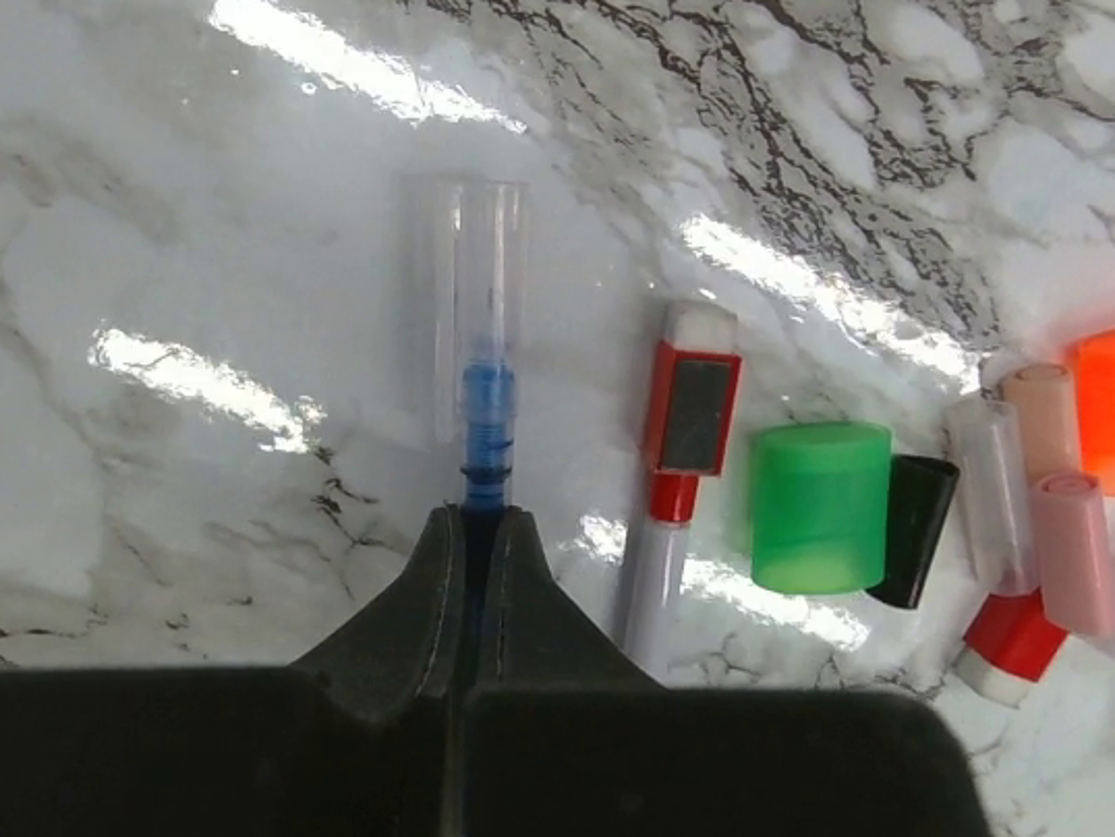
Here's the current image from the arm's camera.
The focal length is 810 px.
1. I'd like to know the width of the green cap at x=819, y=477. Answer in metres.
In reality, the green cap at x=819, y=477 is 0.025 m wide.
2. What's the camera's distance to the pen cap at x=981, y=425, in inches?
The estimated depth of the pen cap at x=981, y=425 from the camera is 6.2 in.
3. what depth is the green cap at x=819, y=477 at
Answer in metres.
The green cap at x=819, y=477 sits 0.151 m from the camera.
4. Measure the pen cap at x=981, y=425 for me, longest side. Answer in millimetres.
Measured along its longest side, the pen cap at x=981, y=425 is about 41 mm.
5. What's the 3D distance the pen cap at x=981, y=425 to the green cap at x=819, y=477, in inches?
The distance from the pen cap at x=981, y=425 to the green cap at x=819, y=477 is 1.4 in.
